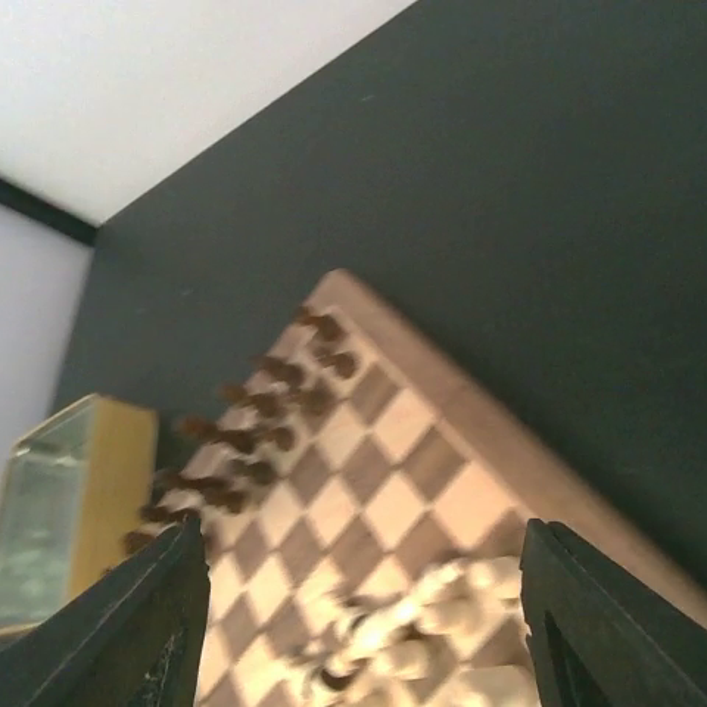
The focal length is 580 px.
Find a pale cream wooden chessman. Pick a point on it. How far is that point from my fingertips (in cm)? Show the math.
Where the fingertips would meet: at (364, 555), depth ≈ 9.6 cm
Pale cream wooden chessman: at (495, 575), depth ≈ 22.9 cm
Ahead = object depth - fingertip depth = 22.9 - 9.6 = 13.3 cm
Right of the fingertips ≈ 5.6 cm
Down from the fingertips ≈ 5.4 cm
Total distance = sqrt(ahead^2 + right^2 + down^2) = sqrt(13.3^2 + 5.6^2 + 5.4^2) = 15.4 cm
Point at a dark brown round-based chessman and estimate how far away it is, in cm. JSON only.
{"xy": [326, 327], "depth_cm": 35.4}
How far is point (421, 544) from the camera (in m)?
0.270
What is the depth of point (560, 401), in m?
0.275
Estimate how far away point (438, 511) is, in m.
0.270
